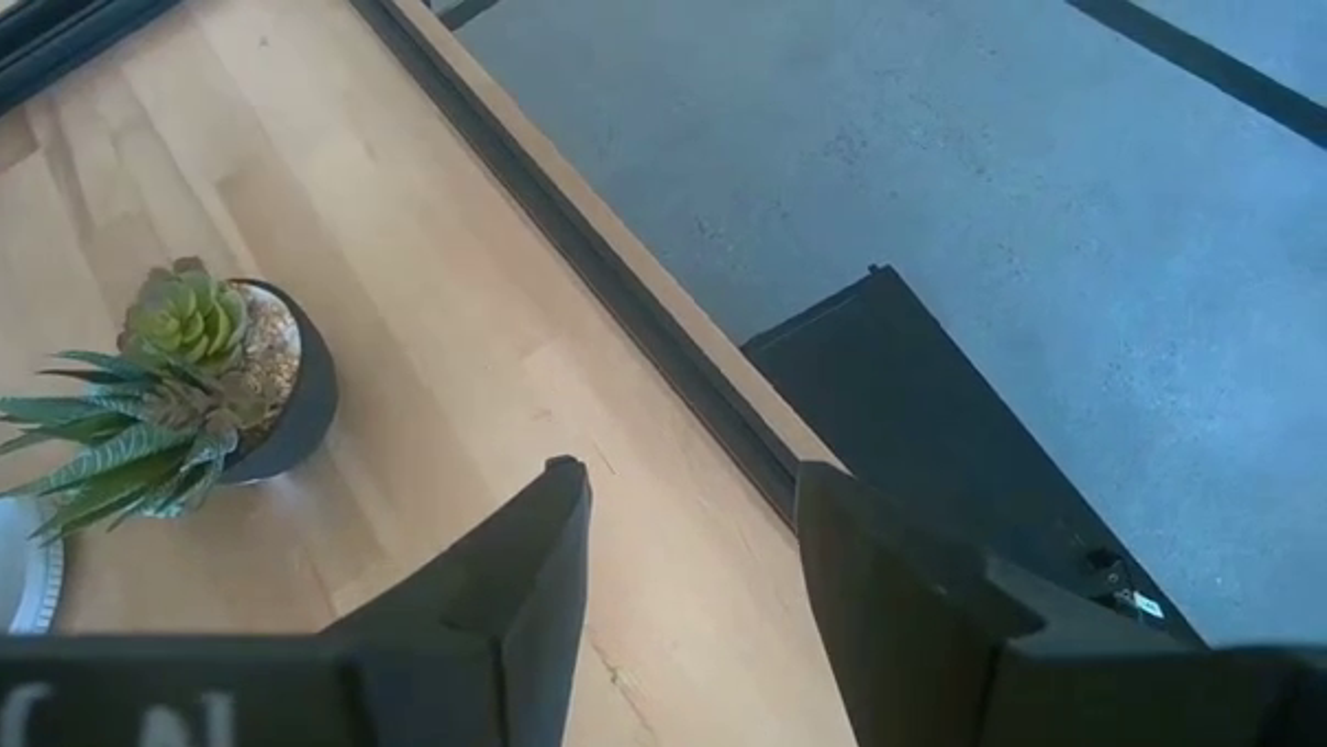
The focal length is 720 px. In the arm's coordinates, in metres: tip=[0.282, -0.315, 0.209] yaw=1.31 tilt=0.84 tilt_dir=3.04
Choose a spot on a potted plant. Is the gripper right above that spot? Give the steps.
Potted plant: pixel (201, 409)
Where the gripper would land: (734, 663)
Error right in the image ≈ -0.210 m
Error up in the image ≈ 0.091 m
Image right, in the arm's axes = (cos(yaw), sin(yaw)) = (cos(1.31), sin(1.31)) = (0.258, 0.966)
Image up, in the arm's axes = (-sin(yaw), cos(yaw)) = (-0.966, 0.258)
Move = error right × image right + error up × image up = -0.210 × (0.258, 0.966) + 0.091 × (-0.966, 0.258) = (-0.142, -0.179) m
Goal = tip + move = (0.282, -0.315) + (-0.142, -0.179) = (0.140, -0.494) m
Length of the move = √((-0.142)² + (-0.179)²) = 0.228 m
Lined up (within 0.02 m)? 0.228 ≥ 0.02, so no
